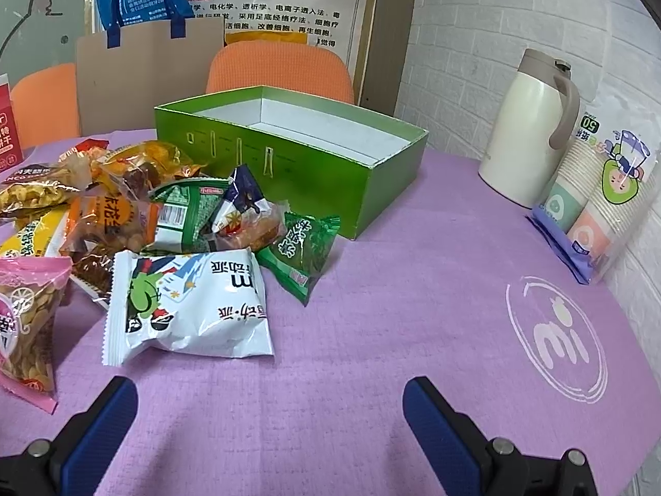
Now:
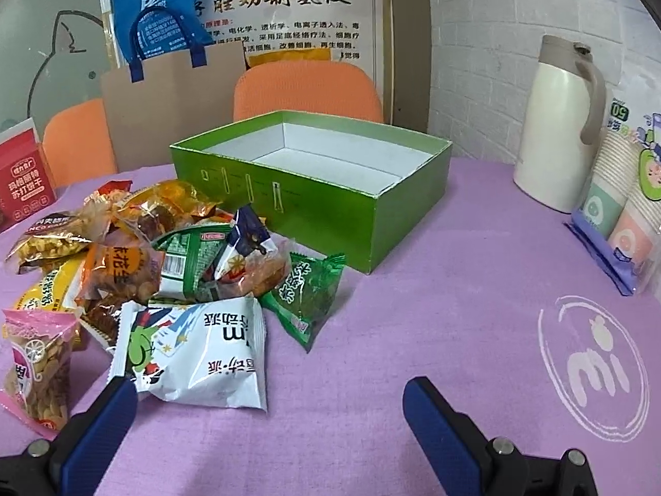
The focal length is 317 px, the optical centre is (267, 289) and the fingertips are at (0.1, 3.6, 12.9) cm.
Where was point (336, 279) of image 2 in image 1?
[331, 239]
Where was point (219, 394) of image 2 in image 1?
[228, 341]
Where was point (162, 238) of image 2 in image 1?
[159, 189]
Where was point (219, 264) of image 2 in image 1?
[216, 218]
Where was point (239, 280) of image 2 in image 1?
[237, 235]
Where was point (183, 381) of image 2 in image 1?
[193, 327]
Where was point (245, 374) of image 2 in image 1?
[256, 321]
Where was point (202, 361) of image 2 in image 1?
[212, 307]
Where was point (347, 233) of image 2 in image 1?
[334, 201]
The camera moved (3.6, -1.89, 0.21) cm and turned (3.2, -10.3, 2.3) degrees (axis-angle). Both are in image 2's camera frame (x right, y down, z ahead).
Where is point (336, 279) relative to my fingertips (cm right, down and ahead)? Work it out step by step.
In image 1: (331, 239)
Lens distortion: small
Corrected for the turn = (331, 239) rotated by (-3.2, 10.3, -2.3) degrees = (391, 251)
Shift in x = 391 − 336 = 55 px
Pixels from centre = 391 − 267 = 124 px
Depth = (focal length × move right − pixels from centre × move ahead) ÷ shift = (317 × 3.6 − 124 × 0.21) ÷ 55 = (1141.2 − 26.04) ÷ 55 = 1115.16 ÷ 55 = 20.3 cm
Right of the camera = (x − centre x) × depth ÷ focal length = (336 − 267) × 20.3 ÷ 317 = 4.4 cm
Down from the camera = (y − centre y) × depth ÷ focal length = (279 − 289) × 20.3 ÷ 317 = -0.6 cm
Offset = (right, down, depth) − fingertips = (4.4, -0.6, 20.3) − (0.1, 3.6, 12.9) = (4.3, -4.2, 7.4) cm
Would closing now pinch that exact spot? no
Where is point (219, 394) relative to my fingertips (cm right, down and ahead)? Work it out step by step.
In image 1: (228, 341)
Lens distortion: small
Corrected for the turn = (228, 341) rotated by (-3.2, 10.3, -2.3) degrees = (288, 359)
Shift in x = 288 − 219 = 69 px
Pixels from centre = 288 − 267 = 21 px
Depth = (focal length × move right − pixels from centre × move ahead) ÷ shift = (317 × 3.6 − 21 × 0.21) ÷ 69 = (1141.2 − 4.41) ÷ 69 = 1136.79 ÷ 69 = 16.5 cm
Right of the camera ≈ -2.7 cm
Down from the camera ≈ 5.7 cm
Offset = (right, down, depth) − fingertips = (-2.7, 5.7, 16.5) − (0.1, 3.6, 12.9) = (-2.8, 2.1, 3.6) cm
Would closing now pinch that exact spot? no
